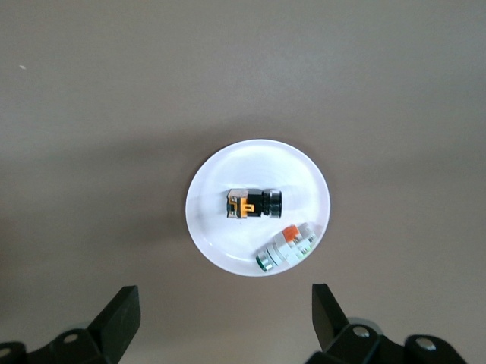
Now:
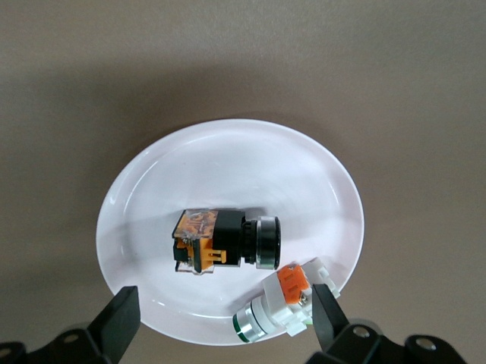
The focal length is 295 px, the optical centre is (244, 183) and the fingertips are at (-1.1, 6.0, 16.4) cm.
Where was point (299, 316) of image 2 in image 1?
[294, 250]
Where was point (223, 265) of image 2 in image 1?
[252, 215]
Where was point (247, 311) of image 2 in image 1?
[264, 253]
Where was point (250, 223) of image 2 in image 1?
[266, 194]
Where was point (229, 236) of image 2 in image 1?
[255, 197]
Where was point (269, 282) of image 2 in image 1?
[277, 236]
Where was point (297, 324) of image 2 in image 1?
[293, 256]
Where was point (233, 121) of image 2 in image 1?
[257, 141]
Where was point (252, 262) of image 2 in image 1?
[267, 214]
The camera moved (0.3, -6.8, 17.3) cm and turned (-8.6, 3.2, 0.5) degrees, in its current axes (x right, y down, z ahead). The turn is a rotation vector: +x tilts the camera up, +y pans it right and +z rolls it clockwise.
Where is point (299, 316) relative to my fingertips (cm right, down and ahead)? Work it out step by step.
In image 1: (294, 250)
Lens distortion: small
Corrected for the turn = (294, 250) rotated by (8.6, -3.2, -0.5) degrees = (277, 204)
Disparity in y = 204 - 316 = -112 px
Pixels from centre = 204 - 183 = 21 px
Depth = (focal length × move down - pixels from centre × move ahead) / disparity = (295 × (-6.8) - 21 × 17.3) / (-112) = (-2006 - 363.3) / (-112) = -2369.3 / (-112) = 21.2 cm
Right of the camera = (x - centre x) × depth / focal length = (299 - 244) × 21.2 / 295 = 4.0 cm
Down from the camera = (y - centre y) × depth / focal length = (316 - 183) × 21.2 / 295 = 9.6 cm
From the fingertips = (right, down, depth) - fingertips = (4.0, 9.6, 21.2) - (-1.1, 6.0, 16.4) = (5.1, 3.6, 4.8) cm
Would the fingertips close on that exact spot? no
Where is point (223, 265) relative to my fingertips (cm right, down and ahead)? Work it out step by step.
In image 1: (252, 215)
Lens distortion: small
Corrected for the turn = (252, 215) rotated by (8.6, -3.2, -0.5) degrees = (236, 171)
Disparity in y = 171 - 265 = -94 px
Pixels from centre = 171 - 183 = -12 px
Depth = (focal length × move down - pixels from centre × move ahead) / disparity = (295 × (-6.8) - (-12) × 17.3) / (-94) = (-2006 - (-207.6)) / (-94) = -1798.4 / (-94) = 19.1 cm
Right of the camera = (x - centre x) × depth / focal length = (223 - 244) × 19.1 / 295 = -1.4 cm
Down from the camera = (y - centre y) × depth / focal length = (265 - 183) × 19.1 / 295 = 5.3 cm
From the fingertips = (right, down, depth) - fingertips = (-1.4, 5.3, 19.1) - (-1.1, 6.0, 16.4) = (-0.3, -0.7, 2.7) cm
Would the fingertips close on that exact spot? no
